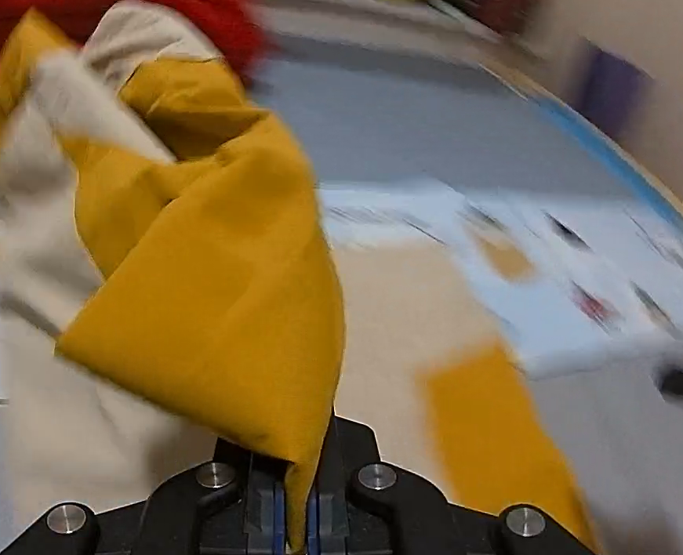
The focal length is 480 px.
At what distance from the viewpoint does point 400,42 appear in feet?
4.140

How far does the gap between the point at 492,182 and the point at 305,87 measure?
0.399 m

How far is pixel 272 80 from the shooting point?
868 millimetres

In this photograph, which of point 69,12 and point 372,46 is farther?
point 372,46

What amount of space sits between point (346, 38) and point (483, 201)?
794 mm

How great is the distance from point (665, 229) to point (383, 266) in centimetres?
67.7

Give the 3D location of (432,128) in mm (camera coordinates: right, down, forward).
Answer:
(172, -275, 858)

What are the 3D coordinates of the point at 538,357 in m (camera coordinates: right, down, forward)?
(0.198, 0.081, 0.453)

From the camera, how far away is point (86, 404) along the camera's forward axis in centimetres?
29.4

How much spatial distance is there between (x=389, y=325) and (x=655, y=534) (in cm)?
32.3

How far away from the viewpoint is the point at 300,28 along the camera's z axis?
1.178 metres

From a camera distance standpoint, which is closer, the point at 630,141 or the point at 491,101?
the point at 491,101

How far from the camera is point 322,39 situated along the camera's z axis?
3.937 ft

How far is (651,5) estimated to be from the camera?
108.2cm

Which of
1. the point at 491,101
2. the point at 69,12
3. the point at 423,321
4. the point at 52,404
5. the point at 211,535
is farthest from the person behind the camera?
the point at 491,101

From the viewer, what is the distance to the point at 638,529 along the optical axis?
0.319m

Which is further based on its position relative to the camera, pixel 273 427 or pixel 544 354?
pixel 544 354

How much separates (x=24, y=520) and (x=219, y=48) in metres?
0.700

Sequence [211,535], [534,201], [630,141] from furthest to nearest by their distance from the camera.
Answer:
[630,141]
[534,201]
[211,535]

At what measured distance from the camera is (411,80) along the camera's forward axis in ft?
3.531

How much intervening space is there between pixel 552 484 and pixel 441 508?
1.060 ft

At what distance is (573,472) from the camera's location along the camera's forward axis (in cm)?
35.5

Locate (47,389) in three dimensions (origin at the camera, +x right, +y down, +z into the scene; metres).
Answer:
(-0.213, 0.085, 0.299)
